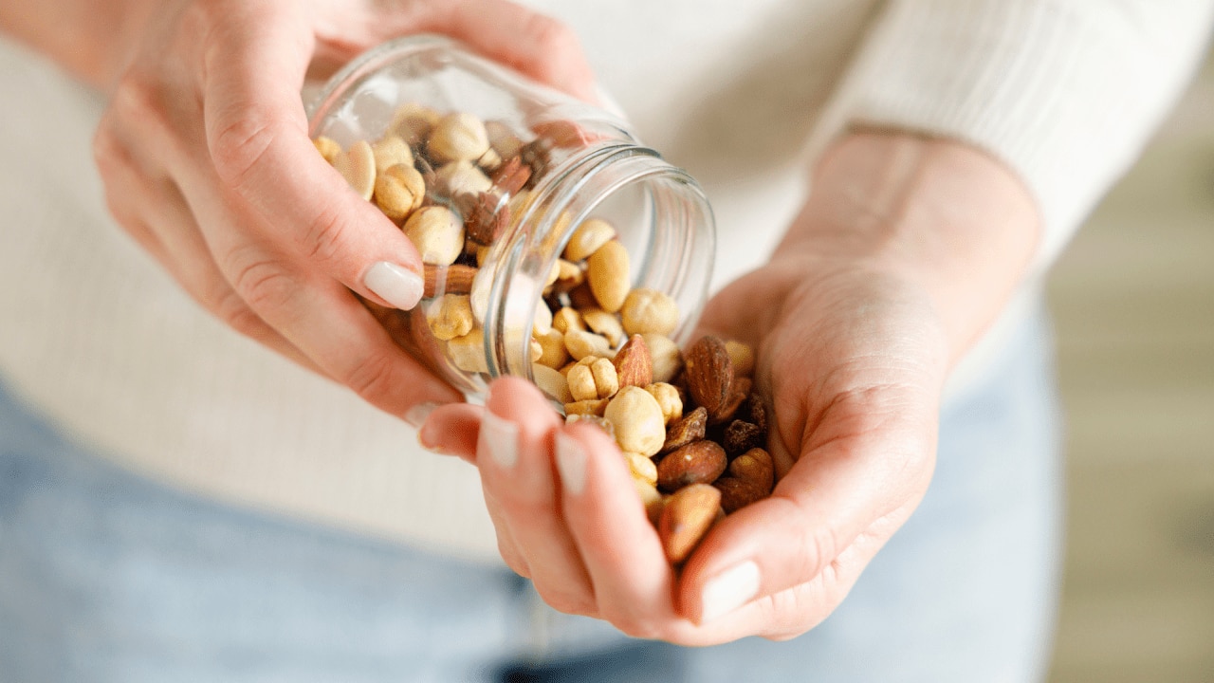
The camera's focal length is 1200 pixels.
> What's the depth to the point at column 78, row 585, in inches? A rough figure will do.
approx. 16 inches
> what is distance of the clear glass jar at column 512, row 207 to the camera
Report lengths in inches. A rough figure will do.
approx. 11 inches
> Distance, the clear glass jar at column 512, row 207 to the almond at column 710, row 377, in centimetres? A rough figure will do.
approx. 7 centimetres
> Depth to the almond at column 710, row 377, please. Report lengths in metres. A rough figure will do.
approx. 0.31 metres
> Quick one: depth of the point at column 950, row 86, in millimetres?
approx. 384 millimetres
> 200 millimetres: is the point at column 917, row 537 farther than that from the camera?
yep
